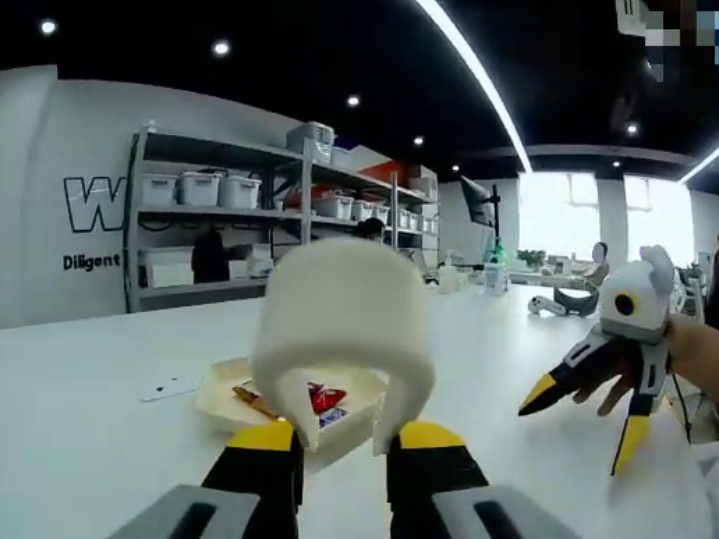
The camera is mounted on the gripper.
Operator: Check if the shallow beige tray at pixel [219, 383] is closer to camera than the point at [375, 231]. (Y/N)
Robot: Y
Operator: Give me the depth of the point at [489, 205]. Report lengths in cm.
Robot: 213.5 cm
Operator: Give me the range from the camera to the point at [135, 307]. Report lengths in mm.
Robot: 1491 mm
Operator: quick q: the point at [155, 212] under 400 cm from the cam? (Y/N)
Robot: Y
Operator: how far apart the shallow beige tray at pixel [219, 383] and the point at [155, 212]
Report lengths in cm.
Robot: 181.6 cm
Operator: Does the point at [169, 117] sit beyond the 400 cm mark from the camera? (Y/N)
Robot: N
